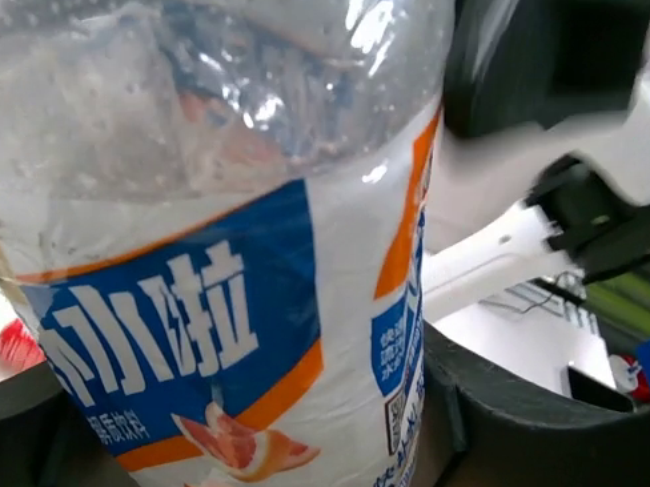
Q1. What's the camera's distance to the surface at (56,333)?
[A] 2.8 inches
[B] 1.7 inches
A1. A

Q2. 4 inches — is the surface at (76,1) closer than that to the camera?
[A] No
[B] Yes
A2. B

Q3. What's the distance from my viewpoint to the surface at (55,310)?
[A] 0.7 inches
[B] 2.7 inches
[C] 1.4 inches
[D] 5.2 inches
A3. B

Q4. Of the surface at (353,72) and the surface at (444,202), which is a longer way from the camera?
[A] the surface at (444,202)
[B] the surface at (353,72)
A4. A

